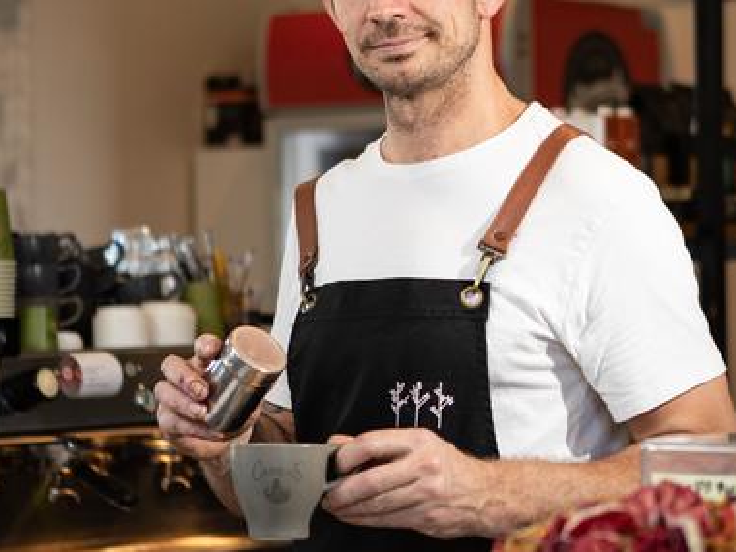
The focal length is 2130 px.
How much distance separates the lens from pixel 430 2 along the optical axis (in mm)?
2218

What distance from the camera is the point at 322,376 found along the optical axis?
237cm

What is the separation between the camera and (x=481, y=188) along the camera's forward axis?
228 centimetres

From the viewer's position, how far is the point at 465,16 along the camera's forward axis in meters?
2.24

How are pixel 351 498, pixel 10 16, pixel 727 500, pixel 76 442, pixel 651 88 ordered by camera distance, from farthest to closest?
pixel 10 16 → pixel 651 88 → pixel 76 442 → pixel 351 498 → pixel 727 500

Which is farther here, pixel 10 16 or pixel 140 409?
pixel 10 16

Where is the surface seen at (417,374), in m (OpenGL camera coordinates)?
(0.05, -0.11, -2.28)

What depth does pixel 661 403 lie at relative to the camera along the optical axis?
2130 mm

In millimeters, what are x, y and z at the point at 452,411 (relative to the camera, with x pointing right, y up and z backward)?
(89, -143, -2244)

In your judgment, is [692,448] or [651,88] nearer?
[692,448]

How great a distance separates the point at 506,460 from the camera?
6.95 ft

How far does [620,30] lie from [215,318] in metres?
3.21

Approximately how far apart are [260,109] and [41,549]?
409 centimetres

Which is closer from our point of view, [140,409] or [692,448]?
[692,448]

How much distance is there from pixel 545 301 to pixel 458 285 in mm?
107

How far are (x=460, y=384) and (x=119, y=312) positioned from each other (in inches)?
54.0

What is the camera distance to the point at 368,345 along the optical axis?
2319 millimetres

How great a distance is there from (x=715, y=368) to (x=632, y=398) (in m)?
0.09

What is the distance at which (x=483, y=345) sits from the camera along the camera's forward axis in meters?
2.24

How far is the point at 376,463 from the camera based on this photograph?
6.62 ft

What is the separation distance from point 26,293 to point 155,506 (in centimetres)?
41

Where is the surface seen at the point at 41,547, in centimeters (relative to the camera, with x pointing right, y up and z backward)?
(-51, -42, -333)

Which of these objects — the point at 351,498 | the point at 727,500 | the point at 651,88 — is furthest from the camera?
the point at 651,88
